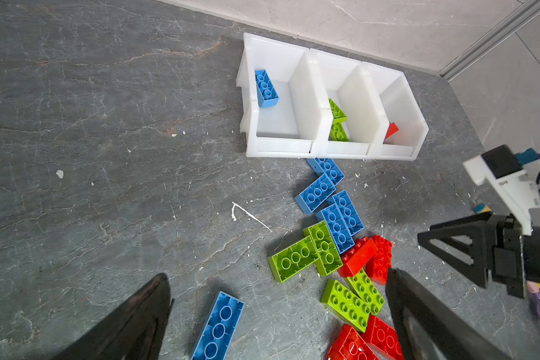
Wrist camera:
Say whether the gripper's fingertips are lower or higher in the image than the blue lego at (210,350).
higher
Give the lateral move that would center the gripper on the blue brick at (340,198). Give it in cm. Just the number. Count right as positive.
10.1
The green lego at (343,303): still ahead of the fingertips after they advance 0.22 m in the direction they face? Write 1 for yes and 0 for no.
0
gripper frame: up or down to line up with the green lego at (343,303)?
down
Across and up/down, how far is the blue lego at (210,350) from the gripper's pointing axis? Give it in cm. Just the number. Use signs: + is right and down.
[-7.2, 18.0]
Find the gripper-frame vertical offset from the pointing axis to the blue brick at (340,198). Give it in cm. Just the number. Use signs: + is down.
13.0
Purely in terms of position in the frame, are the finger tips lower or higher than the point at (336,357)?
higher
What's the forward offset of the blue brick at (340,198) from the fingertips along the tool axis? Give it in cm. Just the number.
24.0
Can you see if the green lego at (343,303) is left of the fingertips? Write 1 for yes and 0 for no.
0
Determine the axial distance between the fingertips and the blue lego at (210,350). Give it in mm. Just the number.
63
